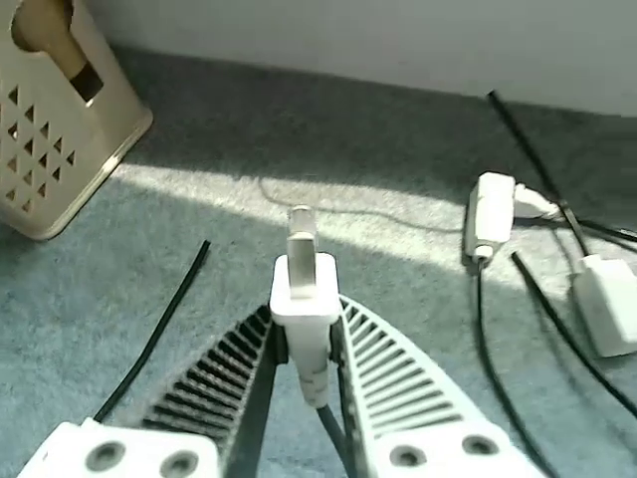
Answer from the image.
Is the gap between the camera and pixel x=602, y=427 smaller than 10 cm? no
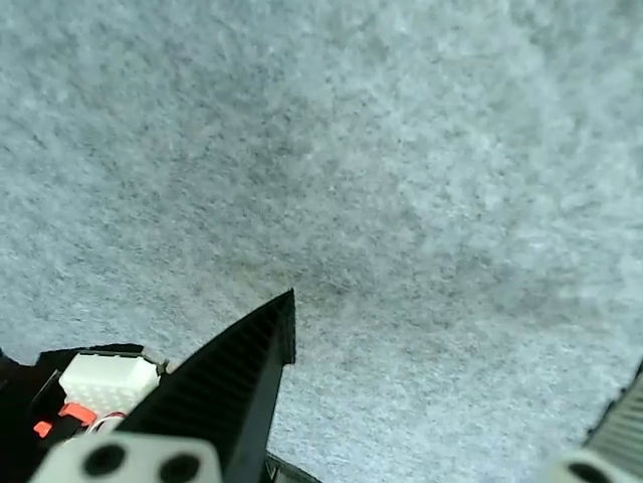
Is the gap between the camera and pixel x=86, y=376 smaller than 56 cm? yes
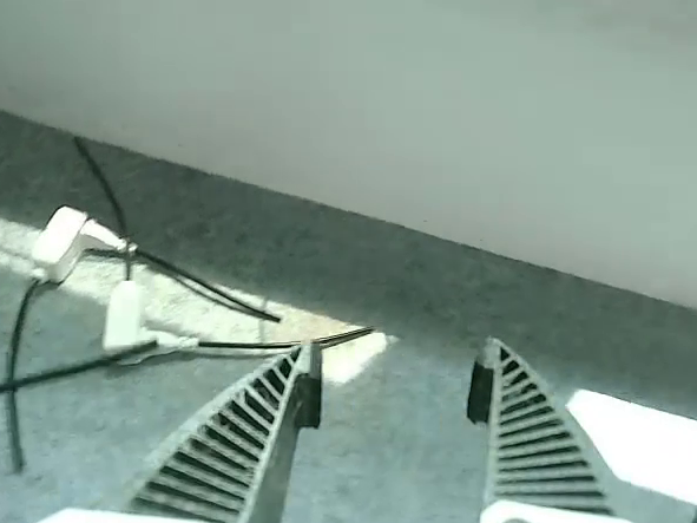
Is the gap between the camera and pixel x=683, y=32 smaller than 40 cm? yes
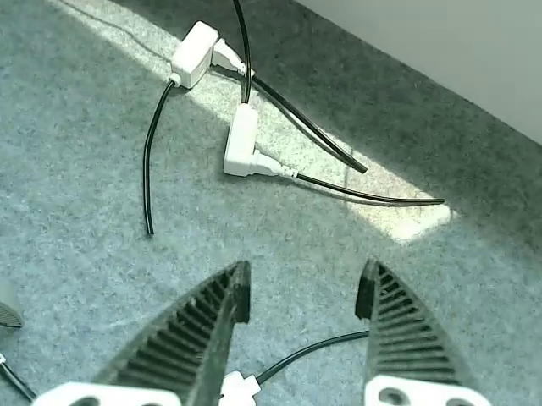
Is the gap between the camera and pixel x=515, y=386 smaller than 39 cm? yes
